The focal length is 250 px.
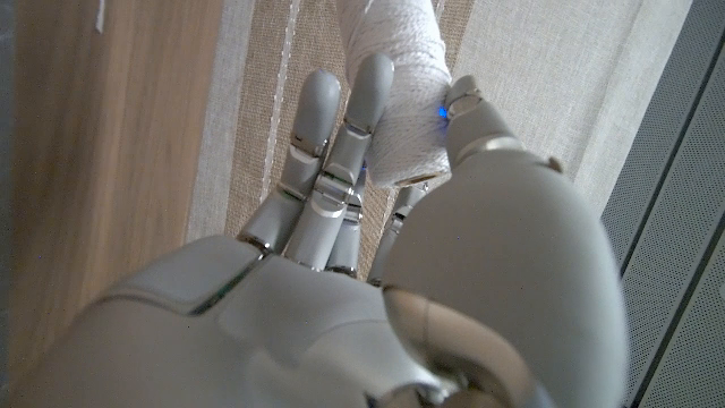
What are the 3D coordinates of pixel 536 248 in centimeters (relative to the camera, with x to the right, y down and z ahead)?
(3.5, 0.7, 4.9)

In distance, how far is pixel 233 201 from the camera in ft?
1.307

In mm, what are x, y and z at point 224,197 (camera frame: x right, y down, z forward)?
(-210, -18, 396)

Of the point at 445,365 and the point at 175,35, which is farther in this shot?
the point at 175,35

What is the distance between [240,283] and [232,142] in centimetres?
37.3

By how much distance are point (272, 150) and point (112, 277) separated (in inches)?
9.22

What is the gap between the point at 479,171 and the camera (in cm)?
6.3

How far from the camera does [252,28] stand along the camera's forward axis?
35.9 cm

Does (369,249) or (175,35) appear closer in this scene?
(175,35)

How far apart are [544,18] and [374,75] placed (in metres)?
0.522

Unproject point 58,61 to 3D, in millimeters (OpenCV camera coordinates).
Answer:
(-185, -85, 155)

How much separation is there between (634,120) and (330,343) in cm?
75.8

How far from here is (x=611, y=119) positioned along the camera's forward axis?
1.641 feet

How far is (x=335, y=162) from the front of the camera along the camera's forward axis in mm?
106

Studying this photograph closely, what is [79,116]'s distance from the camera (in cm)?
17.7

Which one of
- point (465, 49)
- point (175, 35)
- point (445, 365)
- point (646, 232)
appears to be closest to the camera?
point (445, 365)

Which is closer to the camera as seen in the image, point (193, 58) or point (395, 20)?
point (395, 20)

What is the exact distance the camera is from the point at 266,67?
0.371 meters

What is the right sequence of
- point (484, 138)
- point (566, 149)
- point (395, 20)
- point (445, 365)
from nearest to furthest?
point (445, 365), point (484, 138), point (395, 20), point (566, 149)

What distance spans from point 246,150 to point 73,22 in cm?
23.1

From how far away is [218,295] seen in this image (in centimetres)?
6.1

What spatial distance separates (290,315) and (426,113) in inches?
3.45

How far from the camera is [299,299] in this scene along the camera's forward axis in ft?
0.214
